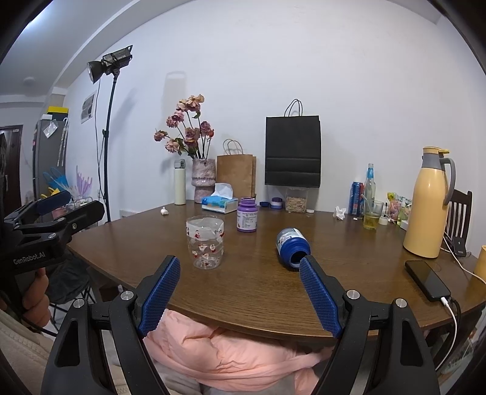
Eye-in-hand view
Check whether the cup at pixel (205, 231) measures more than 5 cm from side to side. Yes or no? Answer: yes
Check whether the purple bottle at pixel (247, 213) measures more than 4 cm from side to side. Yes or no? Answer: yes
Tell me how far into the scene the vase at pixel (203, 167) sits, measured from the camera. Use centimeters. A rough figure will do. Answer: 92
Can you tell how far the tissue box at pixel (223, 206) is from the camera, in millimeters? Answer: 760
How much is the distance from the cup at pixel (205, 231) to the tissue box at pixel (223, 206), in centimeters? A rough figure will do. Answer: 45
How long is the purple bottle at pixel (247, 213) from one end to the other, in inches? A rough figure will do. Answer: 4
